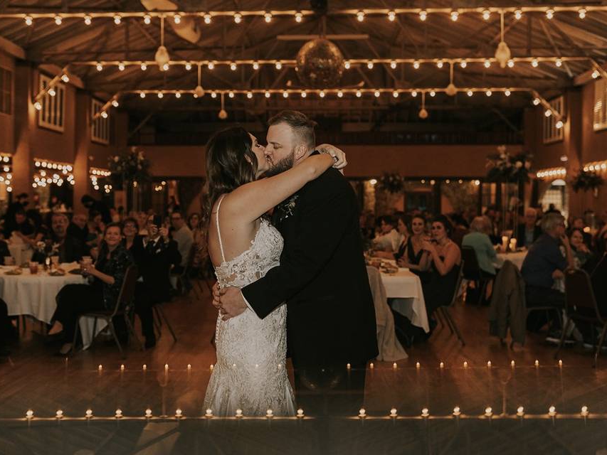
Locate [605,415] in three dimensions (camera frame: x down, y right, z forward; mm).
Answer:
(427, 684, 1877)

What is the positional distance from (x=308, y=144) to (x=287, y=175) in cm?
23

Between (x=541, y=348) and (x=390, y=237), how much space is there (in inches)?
164

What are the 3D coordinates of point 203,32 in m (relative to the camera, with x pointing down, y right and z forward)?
(-4.58, -2.34, 19.24)

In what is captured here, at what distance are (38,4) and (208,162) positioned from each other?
40.7 feet

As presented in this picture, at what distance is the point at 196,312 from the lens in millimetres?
10509

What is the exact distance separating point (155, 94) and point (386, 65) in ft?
24.5

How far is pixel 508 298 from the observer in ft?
25.5

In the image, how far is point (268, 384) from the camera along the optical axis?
105 inches

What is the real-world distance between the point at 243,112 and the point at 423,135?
6.63m

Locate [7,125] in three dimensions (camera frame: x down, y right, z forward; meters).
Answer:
(-2.07, -5.99, 16.54)

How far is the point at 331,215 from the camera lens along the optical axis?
2504 mm

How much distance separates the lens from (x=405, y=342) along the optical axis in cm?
799

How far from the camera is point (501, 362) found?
706cm

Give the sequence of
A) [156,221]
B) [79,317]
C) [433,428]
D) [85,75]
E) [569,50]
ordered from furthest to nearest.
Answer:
1. [85,75]
2. [569,50]
3. [156,221]
4. [79,317]
5. [433,428]

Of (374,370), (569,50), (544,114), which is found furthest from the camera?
(544,114)

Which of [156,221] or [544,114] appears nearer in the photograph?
[156,221]

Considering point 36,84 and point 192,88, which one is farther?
point 192,88

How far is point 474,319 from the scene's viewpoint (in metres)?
10.0

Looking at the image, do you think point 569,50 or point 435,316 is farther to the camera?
point 569,50

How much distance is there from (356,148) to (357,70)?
3806 mm

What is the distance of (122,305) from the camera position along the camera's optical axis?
7515 millimetres

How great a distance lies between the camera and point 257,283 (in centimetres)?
250
